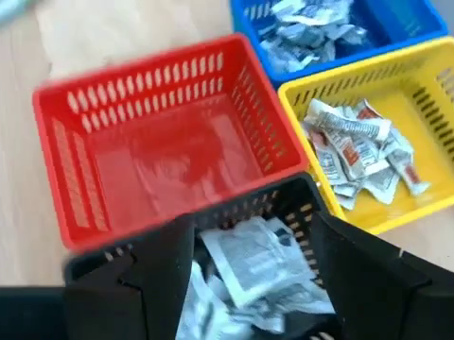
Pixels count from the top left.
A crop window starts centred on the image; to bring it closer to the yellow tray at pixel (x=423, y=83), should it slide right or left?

right

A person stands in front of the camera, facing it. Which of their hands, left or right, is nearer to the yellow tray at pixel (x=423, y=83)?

left

